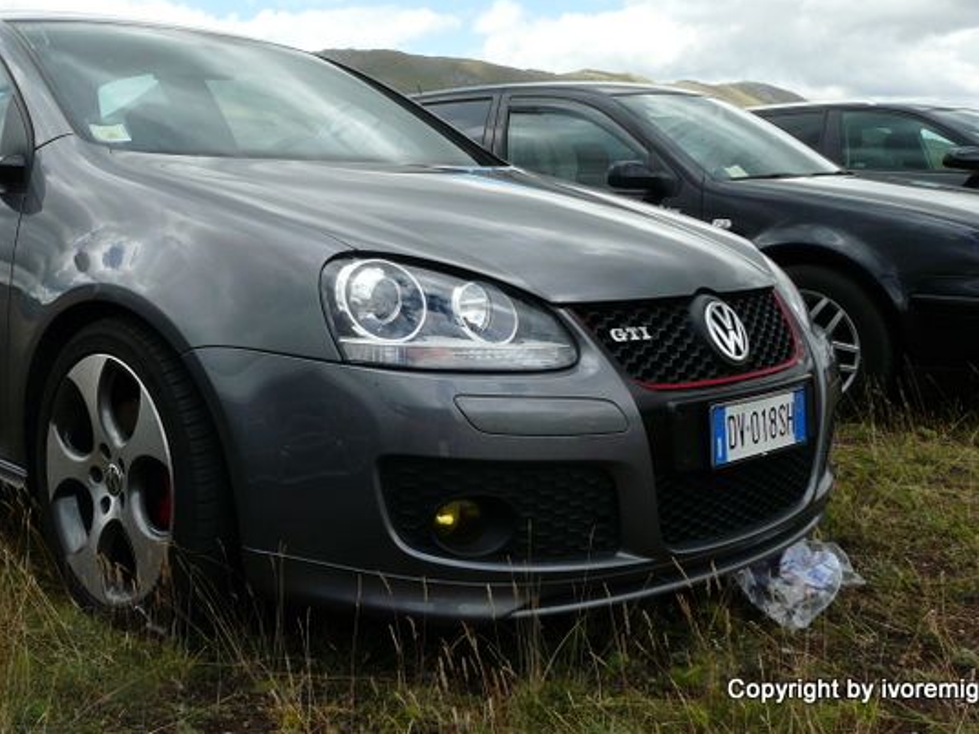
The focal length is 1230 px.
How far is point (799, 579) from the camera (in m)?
2.922
